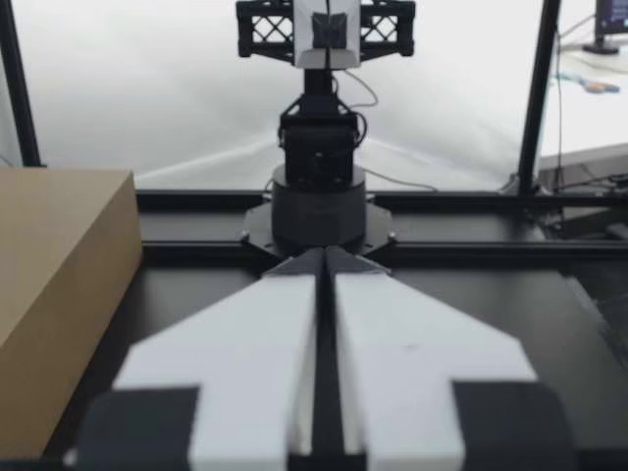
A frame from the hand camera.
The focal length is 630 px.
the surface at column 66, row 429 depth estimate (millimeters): 534
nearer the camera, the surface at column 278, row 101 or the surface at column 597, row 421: surface at column 597, row 421
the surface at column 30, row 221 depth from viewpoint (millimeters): 613
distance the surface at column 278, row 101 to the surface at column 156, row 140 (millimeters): 217
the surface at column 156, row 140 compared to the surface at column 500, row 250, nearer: surface at column 500, row 250
